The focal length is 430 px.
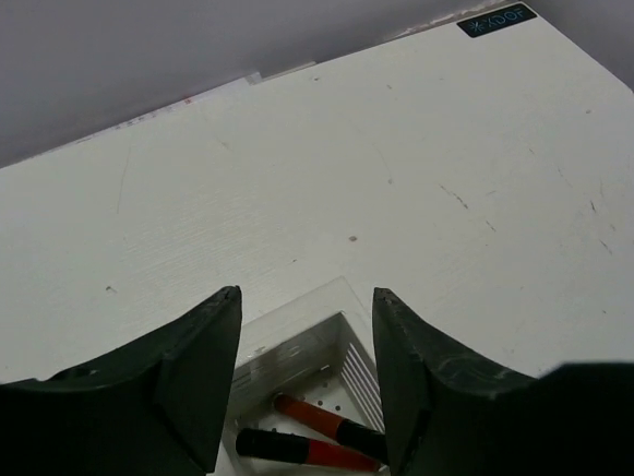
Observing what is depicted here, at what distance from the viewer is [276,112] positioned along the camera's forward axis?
0.452m

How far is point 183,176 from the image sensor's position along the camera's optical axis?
16.03 inches

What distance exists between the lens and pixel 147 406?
7.4 cm

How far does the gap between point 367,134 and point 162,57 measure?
216 mm

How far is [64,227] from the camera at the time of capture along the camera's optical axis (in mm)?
375

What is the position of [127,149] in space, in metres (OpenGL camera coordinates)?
(-0.186, 0.087, -0.421)

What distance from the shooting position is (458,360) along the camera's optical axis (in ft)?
0.269

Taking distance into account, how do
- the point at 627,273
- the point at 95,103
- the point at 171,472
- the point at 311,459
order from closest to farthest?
1. the point at 171,472
2. the point at 311,459
3. the point at 627,273
4. the point at 95,103

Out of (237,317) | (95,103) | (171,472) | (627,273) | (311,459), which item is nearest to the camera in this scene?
(171,472)

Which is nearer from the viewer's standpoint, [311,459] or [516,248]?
[311,459]

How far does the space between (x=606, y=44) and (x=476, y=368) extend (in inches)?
24.93

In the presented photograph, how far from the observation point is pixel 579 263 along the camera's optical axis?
0.371 meters

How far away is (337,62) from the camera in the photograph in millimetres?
495

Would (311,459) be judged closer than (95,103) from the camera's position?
Yes

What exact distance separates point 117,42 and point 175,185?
0.137 meters

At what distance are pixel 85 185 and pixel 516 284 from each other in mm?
396

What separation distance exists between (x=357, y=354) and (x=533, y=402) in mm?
179

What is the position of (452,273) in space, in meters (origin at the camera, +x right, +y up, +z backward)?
(0.115, -0.030, -0.363)

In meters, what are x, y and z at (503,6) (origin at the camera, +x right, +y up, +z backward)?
(0.251, 0.311, -0.575)

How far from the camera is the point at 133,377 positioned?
71 millimetres

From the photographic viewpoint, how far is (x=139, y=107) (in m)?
0.453

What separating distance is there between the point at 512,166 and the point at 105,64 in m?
0.403
